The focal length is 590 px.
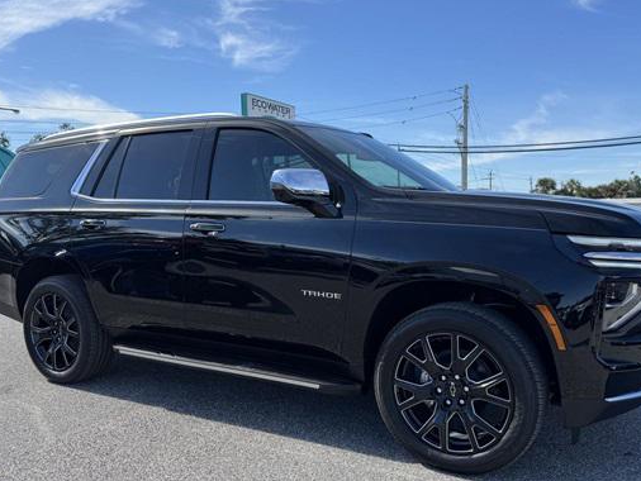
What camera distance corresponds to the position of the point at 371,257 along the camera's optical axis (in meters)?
3.20

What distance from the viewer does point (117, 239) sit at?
13.7 feet

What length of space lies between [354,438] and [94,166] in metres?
2.82

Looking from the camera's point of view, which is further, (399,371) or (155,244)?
(155,244)

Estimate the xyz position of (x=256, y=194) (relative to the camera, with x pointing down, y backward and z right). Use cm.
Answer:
(-29, -373, -40)

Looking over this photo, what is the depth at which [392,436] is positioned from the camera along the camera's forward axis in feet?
11.2

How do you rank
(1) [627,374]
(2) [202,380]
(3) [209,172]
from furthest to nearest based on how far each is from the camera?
(2) [202,380], (3) [209,172], (1) [627,374]

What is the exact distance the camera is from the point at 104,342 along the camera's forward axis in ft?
14.8

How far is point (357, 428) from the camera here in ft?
12.0

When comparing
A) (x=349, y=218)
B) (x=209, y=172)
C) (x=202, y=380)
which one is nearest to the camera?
(x=349, y=218)

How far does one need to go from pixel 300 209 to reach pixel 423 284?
85cm

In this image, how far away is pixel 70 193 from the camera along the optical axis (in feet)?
15.1

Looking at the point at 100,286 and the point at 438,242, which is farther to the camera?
the point at 100,286

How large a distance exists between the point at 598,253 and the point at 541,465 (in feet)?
3.99

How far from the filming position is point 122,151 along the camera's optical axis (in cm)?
448

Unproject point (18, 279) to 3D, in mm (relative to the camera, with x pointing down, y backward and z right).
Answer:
(315, -4839, -2453)

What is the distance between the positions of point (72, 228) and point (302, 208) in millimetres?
2012

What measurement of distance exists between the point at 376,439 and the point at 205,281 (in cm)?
144

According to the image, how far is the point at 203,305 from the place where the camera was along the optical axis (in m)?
3.81

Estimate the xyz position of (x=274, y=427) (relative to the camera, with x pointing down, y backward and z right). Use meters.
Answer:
(1.18, -3.70, -0.29)

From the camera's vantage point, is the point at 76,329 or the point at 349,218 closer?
the point at 349,218

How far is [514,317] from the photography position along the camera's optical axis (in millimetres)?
3097

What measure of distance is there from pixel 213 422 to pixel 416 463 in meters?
1.37
